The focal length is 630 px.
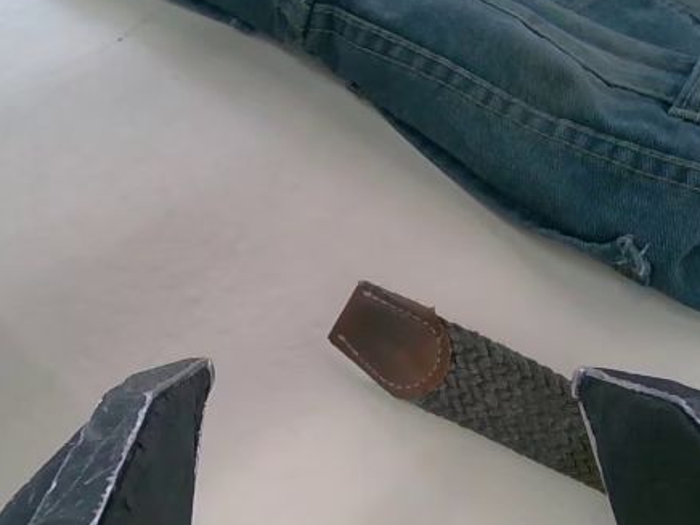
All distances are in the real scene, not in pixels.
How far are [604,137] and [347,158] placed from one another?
0.10 metres

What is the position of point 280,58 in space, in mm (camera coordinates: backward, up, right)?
(-296, 93, -32)

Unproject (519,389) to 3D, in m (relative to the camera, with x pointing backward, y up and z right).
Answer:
(-0.198, -0.040, 0.054)

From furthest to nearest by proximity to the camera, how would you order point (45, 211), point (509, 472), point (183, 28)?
1. point (183, 28)
2. point (45, 211)
3. point (509, 472)

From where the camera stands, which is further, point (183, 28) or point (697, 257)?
point (183, 28)

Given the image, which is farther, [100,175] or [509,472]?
[100,175]

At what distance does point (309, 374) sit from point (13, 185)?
0.472 feet

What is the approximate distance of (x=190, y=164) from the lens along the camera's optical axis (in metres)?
0.26

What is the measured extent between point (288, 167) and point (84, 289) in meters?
0.09

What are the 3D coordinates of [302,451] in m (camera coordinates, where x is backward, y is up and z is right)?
(-0.197, -0.060, -0.015)

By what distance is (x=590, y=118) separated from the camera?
0.803 feet

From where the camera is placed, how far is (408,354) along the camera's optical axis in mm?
205

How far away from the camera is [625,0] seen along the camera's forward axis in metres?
0.31

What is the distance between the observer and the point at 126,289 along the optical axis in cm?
22.8

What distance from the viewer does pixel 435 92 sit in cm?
25.7

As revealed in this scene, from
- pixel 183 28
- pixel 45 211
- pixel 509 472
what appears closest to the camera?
pixel 509 472

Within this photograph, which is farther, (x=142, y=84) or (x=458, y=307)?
(x=142, y=84)

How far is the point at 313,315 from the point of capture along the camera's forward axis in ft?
0.73

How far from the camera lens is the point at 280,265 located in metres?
0.23

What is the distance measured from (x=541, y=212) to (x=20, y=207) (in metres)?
0.20

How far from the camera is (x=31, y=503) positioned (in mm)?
62

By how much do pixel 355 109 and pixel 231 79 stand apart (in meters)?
0.06

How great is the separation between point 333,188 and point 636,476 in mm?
187
